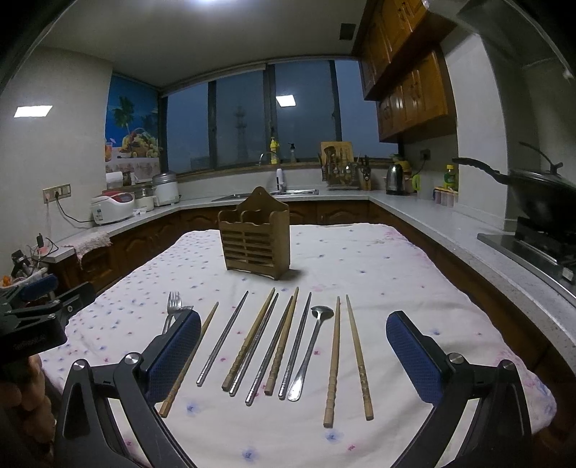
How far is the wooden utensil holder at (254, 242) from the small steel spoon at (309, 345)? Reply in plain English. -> Straight line: 0.254 m.
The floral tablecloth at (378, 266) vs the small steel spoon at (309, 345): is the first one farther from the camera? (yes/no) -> yes
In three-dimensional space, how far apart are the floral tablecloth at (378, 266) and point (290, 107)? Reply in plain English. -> Around 2.077 m.
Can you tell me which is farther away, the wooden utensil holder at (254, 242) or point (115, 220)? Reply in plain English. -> Point (115, 220), I'd say.
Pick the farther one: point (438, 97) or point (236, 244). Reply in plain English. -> Point (438, 97) is more distant.
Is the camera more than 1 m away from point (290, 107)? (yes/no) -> yes
